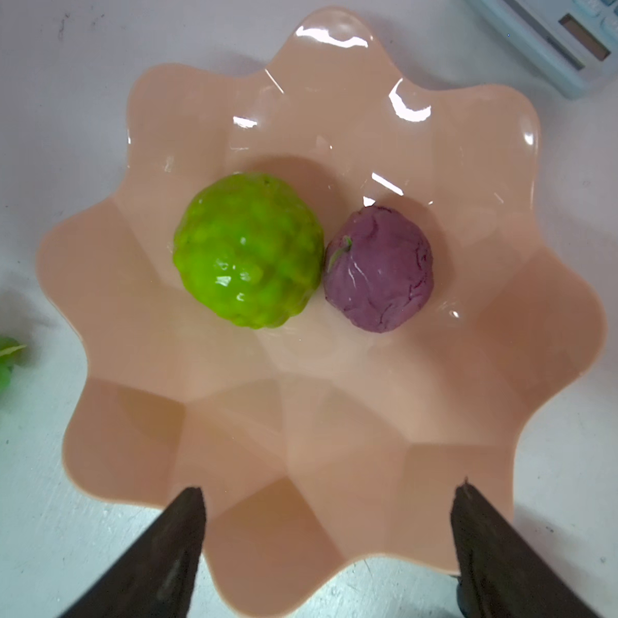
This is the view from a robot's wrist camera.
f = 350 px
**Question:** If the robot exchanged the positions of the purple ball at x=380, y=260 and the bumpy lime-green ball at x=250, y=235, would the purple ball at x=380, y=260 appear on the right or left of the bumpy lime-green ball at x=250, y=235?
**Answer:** Left

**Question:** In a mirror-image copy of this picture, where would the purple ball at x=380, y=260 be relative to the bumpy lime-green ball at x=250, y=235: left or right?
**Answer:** Left

